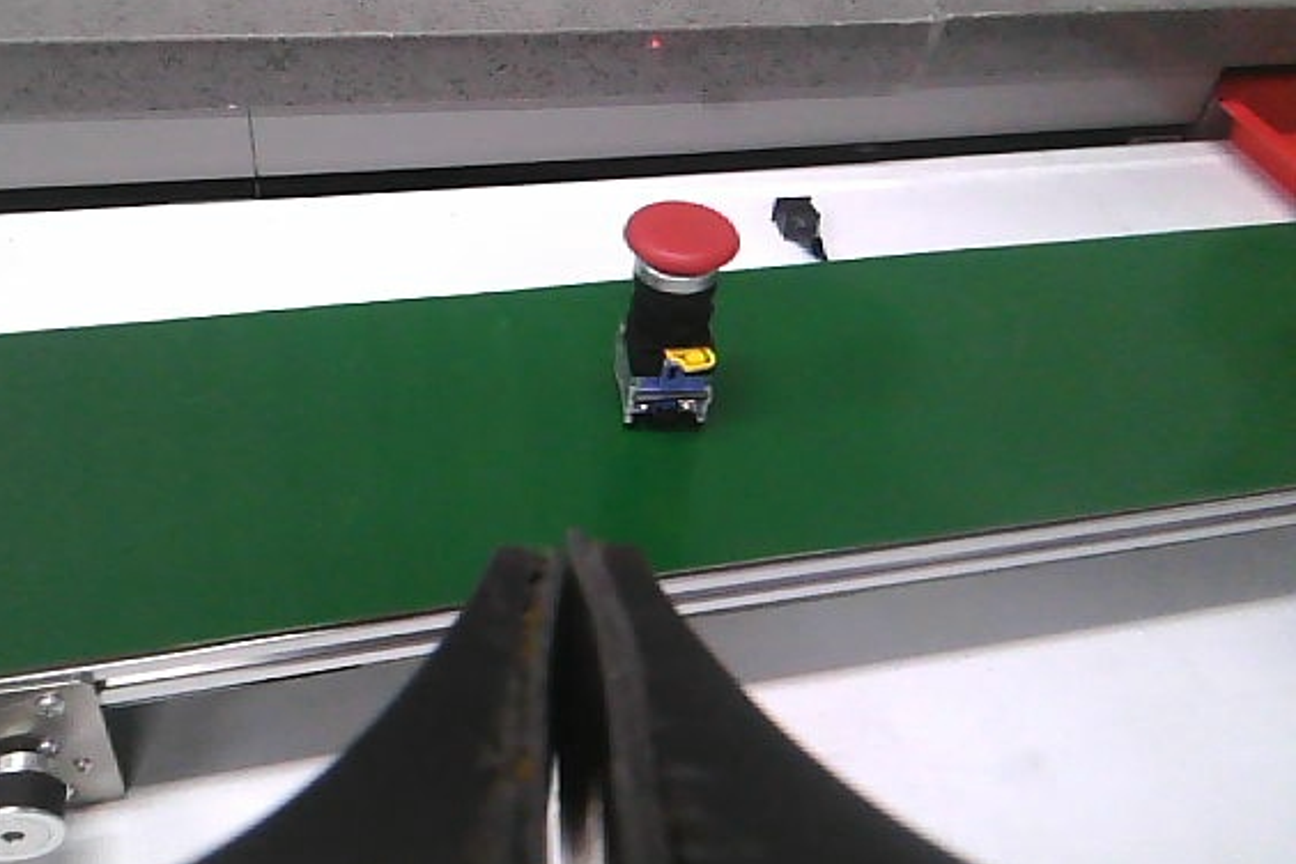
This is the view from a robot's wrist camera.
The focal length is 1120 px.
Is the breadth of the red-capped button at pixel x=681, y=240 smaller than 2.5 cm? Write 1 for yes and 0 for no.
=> 0
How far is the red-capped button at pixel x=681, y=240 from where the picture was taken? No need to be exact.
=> 37 cm
